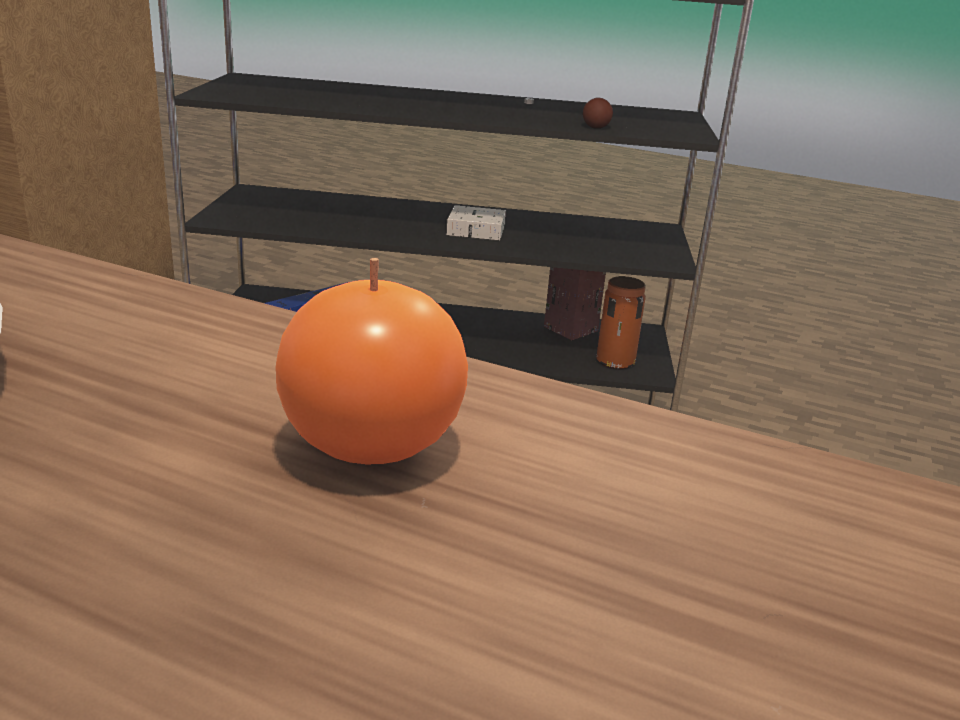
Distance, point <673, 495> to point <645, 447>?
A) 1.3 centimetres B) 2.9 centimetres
B) 2.9 centimetres

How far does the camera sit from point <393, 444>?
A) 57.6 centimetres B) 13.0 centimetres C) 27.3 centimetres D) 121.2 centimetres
C) 27.3 centimetres

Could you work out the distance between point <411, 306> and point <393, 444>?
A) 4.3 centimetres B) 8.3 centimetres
A) 4.3 centimetres

